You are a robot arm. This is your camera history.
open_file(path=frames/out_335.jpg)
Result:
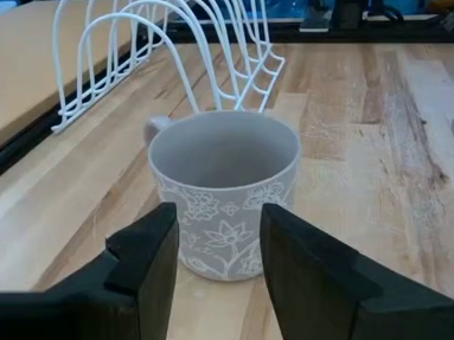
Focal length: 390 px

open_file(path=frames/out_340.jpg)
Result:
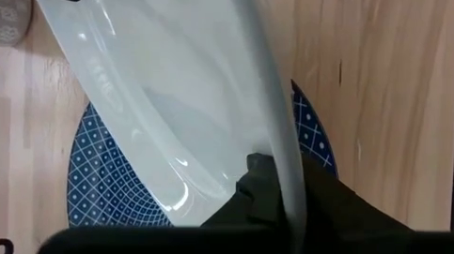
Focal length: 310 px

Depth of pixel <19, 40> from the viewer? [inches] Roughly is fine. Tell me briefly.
Looks like 13 in.

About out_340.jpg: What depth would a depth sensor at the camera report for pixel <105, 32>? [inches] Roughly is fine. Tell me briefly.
7 in from the camera.

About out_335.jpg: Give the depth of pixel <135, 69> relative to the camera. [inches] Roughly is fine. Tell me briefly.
It's roughly 25 in from the lens.

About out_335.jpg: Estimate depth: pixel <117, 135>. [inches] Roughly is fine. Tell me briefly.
About 18 in from the camera.

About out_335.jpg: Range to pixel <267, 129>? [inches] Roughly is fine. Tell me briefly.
Maybe 11 in.

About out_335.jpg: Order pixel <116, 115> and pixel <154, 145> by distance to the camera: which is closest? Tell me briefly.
Pixel <154, 145>, it seems.

